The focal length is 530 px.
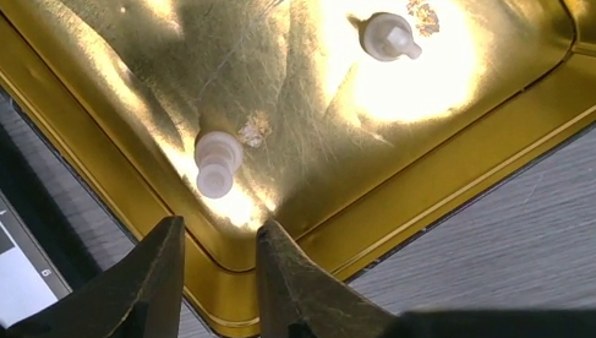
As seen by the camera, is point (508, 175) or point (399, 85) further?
point (399, 85)

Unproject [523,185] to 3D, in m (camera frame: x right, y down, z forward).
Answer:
(0.093, 0.007, 0.236)

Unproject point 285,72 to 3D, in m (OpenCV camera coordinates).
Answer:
(-0.005, -0.037, 0.207)

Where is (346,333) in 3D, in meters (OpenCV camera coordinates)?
(0.006, 0.022, 0.071)

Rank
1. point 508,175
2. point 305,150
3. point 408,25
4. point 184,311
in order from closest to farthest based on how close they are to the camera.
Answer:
point 508,175 → point 408,25 → point 305,150 → point 184,311

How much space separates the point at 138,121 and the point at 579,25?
170 mm

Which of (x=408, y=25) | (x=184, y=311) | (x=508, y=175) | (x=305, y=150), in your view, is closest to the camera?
(x=508, y=175)

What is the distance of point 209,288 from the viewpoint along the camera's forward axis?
0.649 feet

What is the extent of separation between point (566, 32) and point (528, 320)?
8.07 inches

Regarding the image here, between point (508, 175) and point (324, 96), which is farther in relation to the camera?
point (324, 96)

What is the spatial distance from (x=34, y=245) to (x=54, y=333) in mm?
158

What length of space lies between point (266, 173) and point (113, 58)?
0.076 metres

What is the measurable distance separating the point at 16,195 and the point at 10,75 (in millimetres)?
62

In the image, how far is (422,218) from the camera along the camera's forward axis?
0.182 metres

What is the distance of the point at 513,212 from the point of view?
23.9cm

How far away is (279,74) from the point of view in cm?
20.7

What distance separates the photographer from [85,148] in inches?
6.87

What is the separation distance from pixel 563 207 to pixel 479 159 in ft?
0.232

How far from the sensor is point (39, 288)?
211 millimetres

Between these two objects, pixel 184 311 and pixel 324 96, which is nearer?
pixel 324 96

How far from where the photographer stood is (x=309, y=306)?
8.5 centimetres

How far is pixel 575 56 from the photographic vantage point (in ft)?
0.691

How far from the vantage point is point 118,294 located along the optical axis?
87 mm
